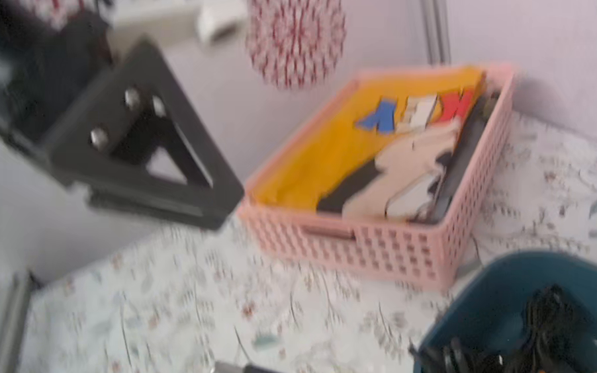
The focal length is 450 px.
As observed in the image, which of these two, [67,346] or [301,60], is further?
[301,60]

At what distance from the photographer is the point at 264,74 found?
2.317 feet

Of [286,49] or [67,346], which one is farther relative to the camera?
[286,49]

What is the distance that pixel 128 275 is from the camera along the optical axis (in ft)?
2.07

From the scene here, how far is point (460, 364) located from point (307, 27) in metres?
0.55

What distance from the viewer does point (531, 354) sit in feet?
0.95

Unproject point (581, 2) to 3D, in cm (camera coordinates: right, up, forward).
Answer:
(34.7, 21.0, 50.3)

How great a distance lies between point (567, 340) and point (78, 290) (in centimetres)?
59.2

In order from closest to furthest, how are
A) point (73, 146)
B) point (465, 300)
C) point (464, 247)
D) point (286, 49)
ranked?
point (73, 146) → point (465, 300) → point (464, 247) → point (286, 49)

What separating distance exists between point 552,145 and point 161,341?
527 mm

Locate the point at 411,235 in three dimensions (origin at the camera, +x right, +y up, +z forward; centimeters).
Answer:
(10.6, -4.2, 39.6)

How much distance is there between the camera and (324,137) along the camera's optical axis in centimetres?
58.1

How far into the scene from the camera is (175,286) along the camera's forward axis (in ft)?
1.90

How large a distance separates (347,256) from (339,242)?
0.02 metres

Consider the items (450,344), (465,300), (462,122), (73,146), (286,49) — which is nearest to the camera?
(73,146)

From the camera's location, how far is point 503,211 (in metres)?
0.48

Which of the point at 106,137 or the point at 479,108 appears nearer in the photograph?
the point at 106,137

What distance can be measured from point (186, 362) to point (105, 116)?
1.098ft

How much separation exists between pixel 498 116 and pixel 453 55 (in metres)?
0.32

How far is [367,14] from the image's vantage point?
727mm

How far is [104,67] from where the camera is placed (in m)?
0.21

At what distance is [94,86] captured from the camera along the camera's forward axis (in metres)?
0.20

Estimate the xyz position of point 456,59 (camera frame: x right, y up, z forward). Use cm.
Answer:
(28.9, 21.4, 77.2)
